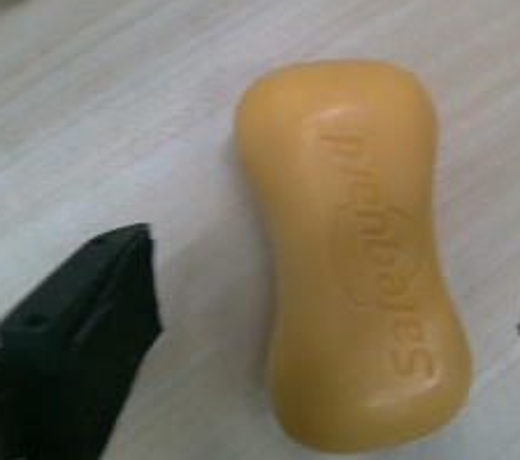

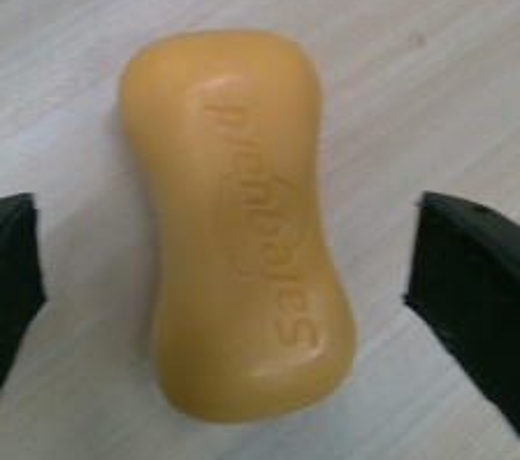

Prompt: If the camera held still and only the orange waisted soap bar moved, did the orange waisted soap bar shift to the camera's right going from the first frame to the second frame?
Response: no

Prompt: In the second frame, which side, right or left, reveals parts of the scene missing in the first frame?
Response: right

